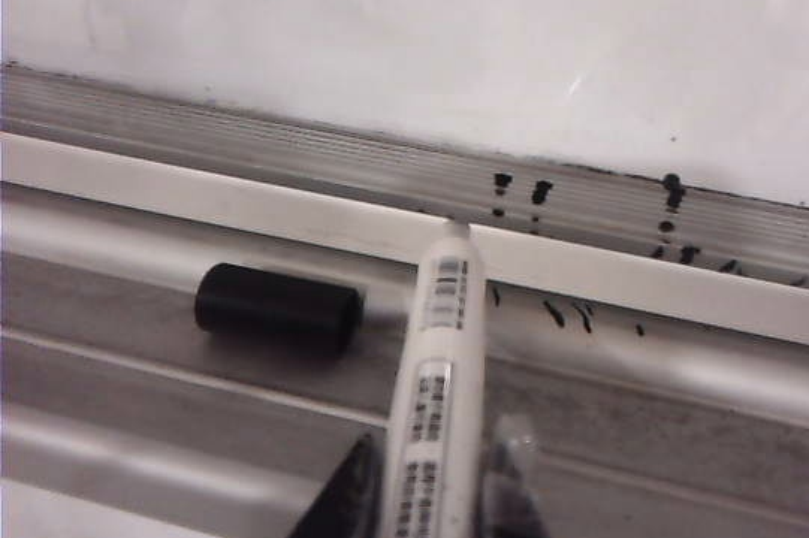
Width across the small black cap at 244,299, please. (Unit: mm) Answer: Roughly 12 millimeters
How far are the whiteboard at 723,15 and the small black cap at 244,299 from each other? (Unit: mm) Answer: Roughly 113 millimeters
Need the small black cap at 244,299's length. (Unit: mm) Answer: Roughly 35 millimeters
Range to the whiteboard at 723,15? (Unit: mm) Answer: Roughly 128 millimeters
